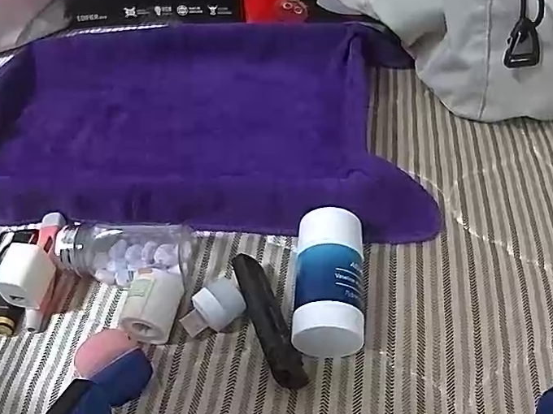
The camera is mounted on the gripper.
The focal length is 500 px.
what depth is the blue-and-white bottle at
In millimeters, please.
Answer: About 247 mm.
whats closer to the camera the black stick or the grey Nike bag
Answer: The black stick is closest.
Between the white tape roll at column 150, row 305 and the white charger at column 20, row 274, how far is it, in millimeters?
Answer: My estimate is 82 mm.
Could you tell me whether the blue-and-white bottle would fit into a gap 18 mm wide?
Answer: no
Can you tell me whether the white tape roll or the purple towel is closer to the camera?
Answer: Should be the white tape roll.
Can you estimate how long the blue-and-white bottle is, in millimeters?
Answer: Around 82 mm long.
